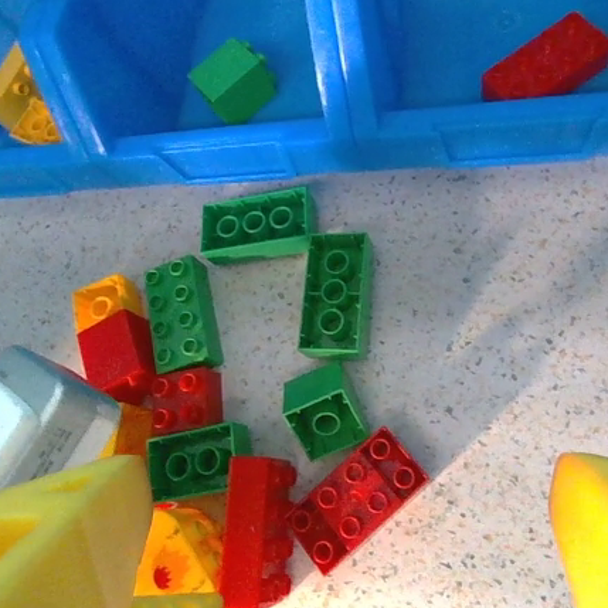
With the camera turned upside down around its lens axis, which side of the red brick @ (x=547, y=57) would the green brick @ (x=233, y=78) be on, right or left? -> Right.
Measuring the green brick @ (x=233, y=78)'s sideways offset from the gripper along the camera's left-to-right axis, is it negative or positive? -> Negative.
